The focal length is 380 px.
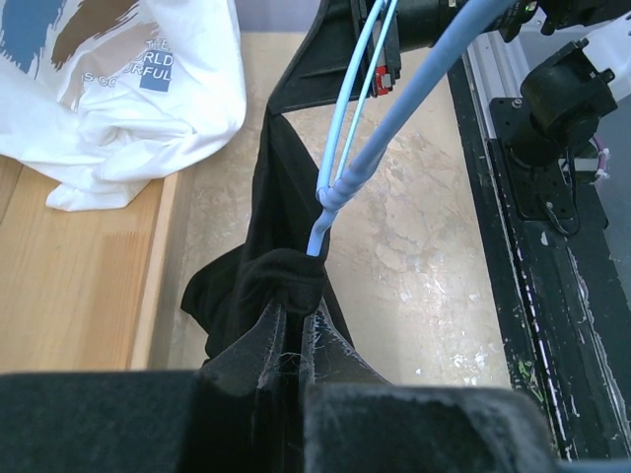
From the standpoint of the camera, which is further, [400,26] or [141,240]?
[141,240]

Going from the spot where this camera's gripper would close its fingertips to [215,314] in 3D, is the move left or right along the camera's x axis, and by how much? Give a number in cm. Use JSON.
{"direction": "left", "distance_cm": 10.1}

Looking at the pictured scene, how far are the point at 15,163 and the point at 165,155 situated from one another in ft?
0.67

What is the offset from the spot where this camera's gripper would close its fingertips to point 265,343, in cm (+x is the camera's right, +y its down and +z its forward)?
(-0.5, 0.1, -5.3)

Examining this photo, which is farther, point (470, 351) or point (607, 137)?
point (607, 137)

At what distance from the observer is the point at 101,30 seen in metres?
0.45

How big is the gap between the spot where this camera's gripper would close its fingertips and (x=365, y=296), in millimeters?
298

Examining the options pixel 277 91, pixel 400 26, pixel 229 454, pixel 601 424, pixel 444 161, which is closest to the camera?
pixel 229 454

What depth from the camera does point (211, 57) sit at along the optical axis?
444 mm

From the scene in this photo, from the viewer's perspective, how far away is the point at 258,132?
0.53 m

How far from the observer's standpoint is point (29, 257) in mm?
438

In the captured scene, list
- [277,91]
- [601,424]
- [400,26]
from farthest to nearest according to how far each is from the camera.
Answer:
1. [601,424]
2. [277,91]
3. [400,26]

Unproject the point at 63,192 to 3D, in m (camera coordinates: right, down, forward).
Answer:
(-0.313, -0.057, 0.462)

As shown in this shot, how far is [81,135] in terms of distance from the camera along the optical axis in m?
0.46

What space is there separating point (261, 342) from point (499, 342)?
39.8 cm

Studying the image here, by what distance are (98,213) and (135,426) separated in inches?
19.97

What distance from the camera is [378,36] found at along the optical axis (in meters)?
0.26

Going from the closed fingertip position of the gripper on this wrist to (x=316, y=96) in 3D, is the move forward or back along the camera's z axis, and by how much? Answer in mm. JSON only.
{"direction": "forward", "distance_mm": 154}

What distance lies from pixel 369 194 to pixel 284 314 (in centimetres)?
39.1

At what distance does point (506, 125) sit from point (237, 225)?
1.309 feet

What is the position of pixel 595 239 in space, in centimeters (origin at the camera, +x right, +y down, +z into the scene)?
(33.9, 0.0, 46.7)

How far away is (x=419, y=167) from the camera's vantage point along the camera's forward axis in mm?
517

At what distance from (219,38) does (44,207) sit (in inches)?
11.59

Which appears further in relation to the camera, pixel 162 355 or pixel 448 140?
pixel 448 140

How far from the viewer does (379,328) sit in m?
0.42

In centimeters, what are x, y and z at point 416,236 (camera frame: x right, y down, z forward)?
(11.8, -0.3, 47.2)

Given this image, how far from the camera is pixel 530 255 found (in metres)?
0.46
